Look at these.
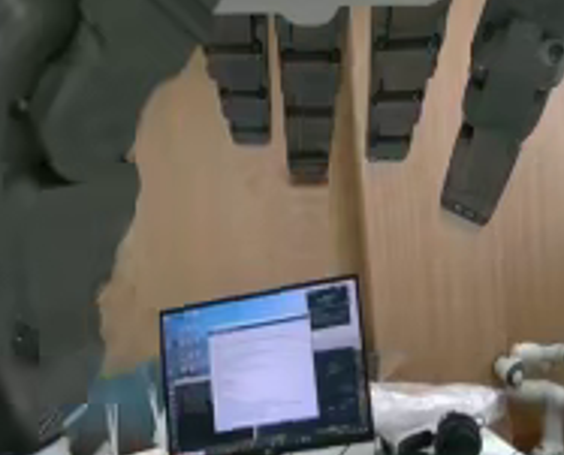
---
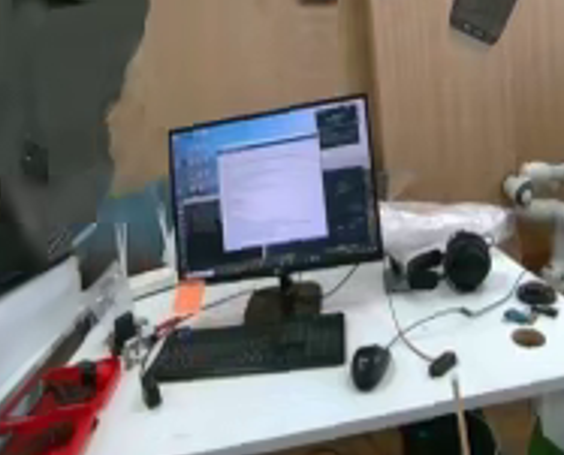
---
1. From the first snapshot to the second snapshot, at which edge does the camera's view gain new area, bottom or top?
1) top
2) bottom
2
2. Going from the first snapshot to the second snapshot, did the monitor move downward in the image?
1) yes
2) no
2
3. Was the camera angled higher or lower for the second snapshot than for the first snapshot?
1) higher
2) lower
2
